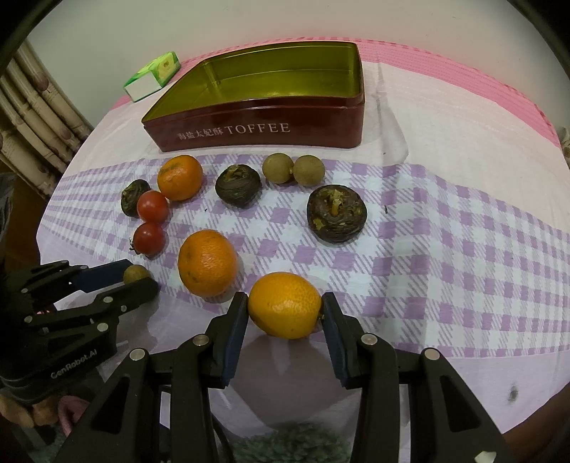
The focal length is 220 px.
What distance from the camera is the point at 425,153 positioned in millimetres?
155

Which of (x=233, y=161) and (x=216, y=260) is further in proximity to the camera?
(x=233, y=161)

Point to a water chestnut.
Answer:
(337,213)

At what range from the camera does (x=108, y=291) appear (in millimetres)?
109

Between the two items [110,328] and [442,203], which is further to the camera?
[442,203]

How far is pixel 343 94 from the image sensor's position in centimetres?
20.6

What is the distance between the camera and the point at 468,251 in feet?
0.387

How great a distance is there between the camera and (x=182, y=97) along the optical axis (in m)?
0.235

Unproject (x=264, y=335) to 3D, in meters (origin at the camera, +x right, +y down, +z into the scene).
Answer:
(-0.012, 0.058, 0.127)

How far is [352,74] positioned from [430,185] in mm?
208

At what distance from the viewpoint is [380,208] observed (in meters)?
0.146

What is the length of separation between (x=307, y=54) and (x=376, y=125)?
162 millimetres

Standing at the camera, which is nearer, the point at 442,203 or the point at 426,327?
the point at 426,327

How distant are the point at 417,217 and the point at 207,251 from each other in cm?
13.4

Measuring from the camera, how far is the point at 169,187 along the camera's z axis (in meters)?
0.159

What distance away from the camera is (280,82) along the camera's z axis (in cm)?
24.1

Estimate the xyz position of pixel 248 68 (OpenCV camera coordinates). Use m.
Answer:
(-0.054, -0.267, 0.256)

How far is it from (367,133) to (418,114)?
0.081 metres
